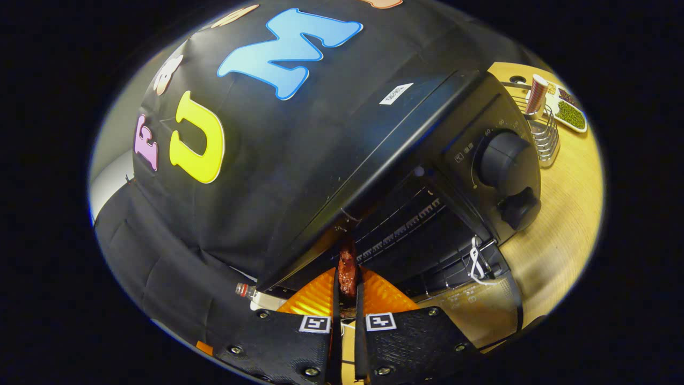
[request] distance from camera to pixel (298, 248)?
[reply] 10.9 cm
[request] does pixel (326, 278) exceed 6 cm in distance from the camera
[reply] yes
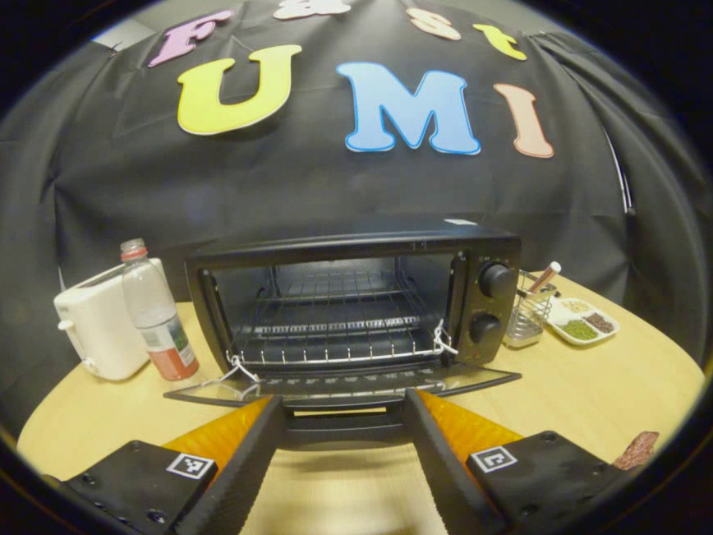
[request] distance from camera to the door handle at (342, 426)?
[reply] 12.7 cm
[request] does pixel (352, 158) exceed 26 cm in distance from the camera
[reply] yes
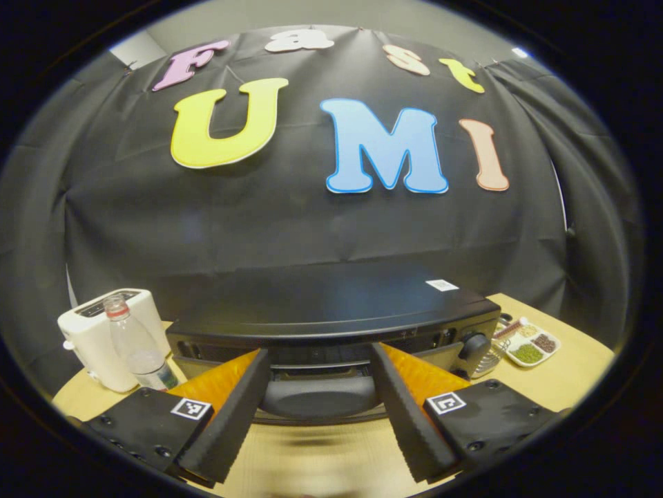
[request] distance from camera to pixel (237, 204)?
[reply] 47.7 cm
[request] does pixel (359, 290) exceed 20 cm in distance from the camera
[reply] yes
